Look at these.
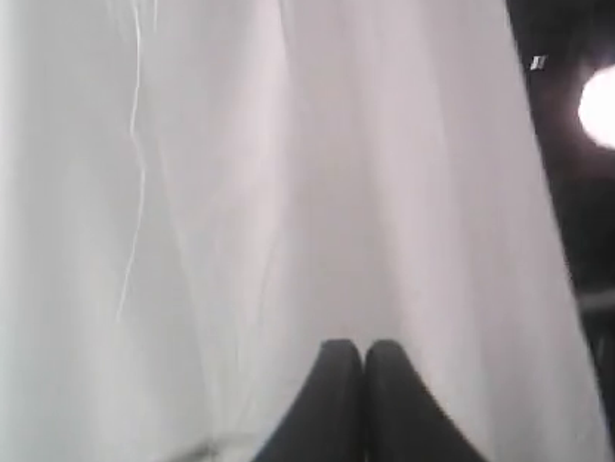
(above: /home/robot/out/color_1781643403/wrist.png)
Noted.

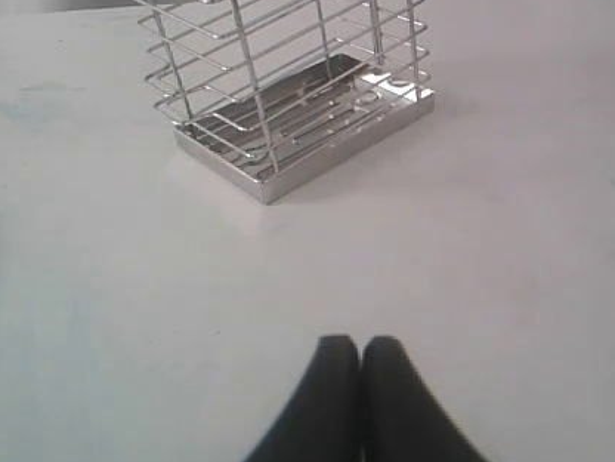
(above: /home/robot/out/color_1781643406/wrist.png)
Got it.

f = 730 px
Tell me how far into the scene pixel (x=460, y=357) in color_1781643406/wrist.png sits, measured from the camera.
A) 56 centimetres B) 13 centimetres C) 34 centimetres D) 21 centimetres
C

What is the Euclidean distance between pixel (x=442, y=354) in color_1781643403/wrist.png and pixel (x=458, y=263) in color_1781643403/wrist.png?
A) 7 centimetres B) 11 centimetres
A

